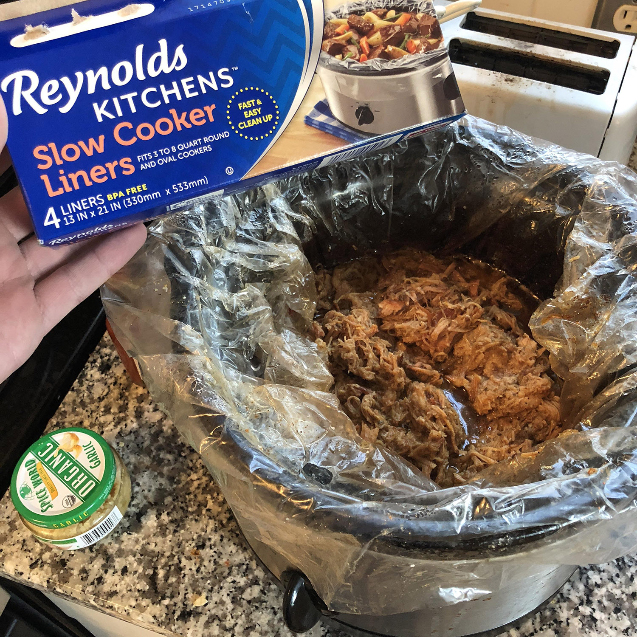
**What's the overall length of the toaster slot at (528,66), in centimeters?**
13.1 centimeters

**To pick up the garlic jar, how wide is it across, in centimeters?**
7.4 centimeters

**I'm trying to figure out if the toaster slot at (528,66) or the garlic jar is closer to the camera. Which?**
the garlic jar

